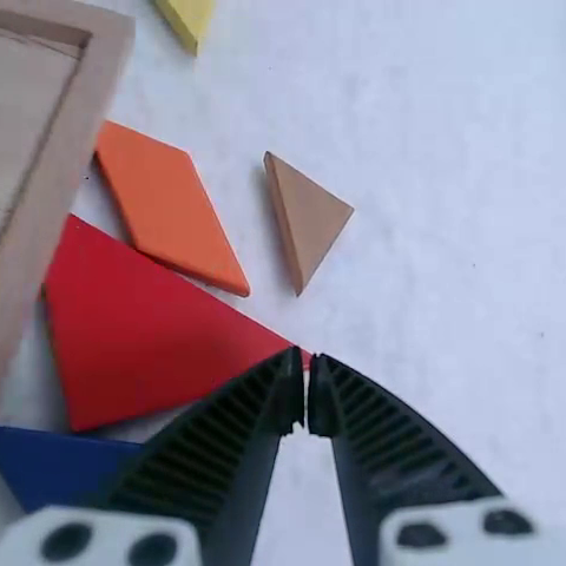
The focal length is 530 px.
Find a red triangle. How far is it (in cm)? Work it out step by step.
Location: (147, 330)
Edges: (96, 428), (182, 277)
Size in pixels = √((182 - 96)² + (428 - 277)²) = 174 px
Real size ≈ 4.3 cm
Distance from the camera = focal length × real size / size in pixels = 530 × 4.3 / 174 = 13.1 cm
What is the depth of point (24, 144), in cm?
15.0
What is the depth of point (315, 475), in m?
0.15
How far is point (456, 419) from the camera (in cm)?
16.0
